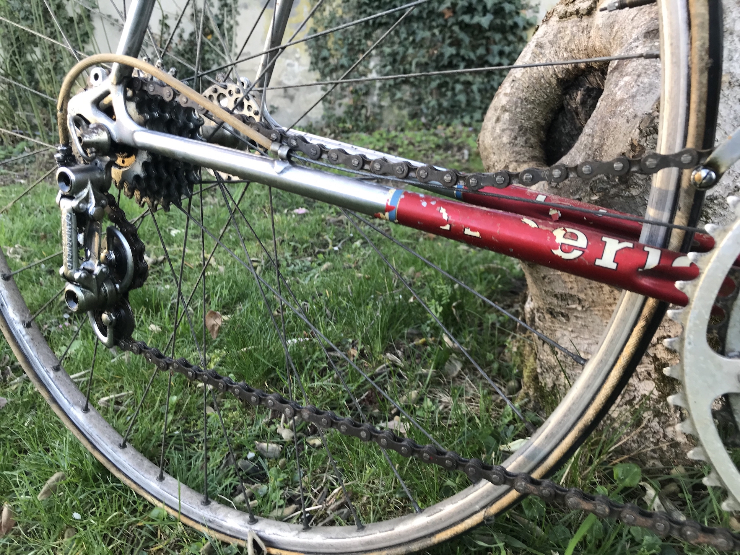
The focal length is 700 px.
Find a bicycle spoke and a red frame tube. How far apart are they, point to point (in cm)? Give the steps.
Bicycle spoke: at (474, 69), depth ≈ 44.9 cm
Red frame tube: at (550, 240), depth ≈ 41.3 cm
Difference across the image ≈ 11.8 cm
Depth difference = 44.9 - 41.3 = 3.6 cm
Straight-line distance = √(difference across the image² + depth difference²) = √(11.8² + 3.6²) = 12.3 cm
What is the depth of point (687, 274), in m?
0.39
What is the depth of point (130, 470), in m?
0.62
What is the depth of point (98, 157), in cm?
54.8
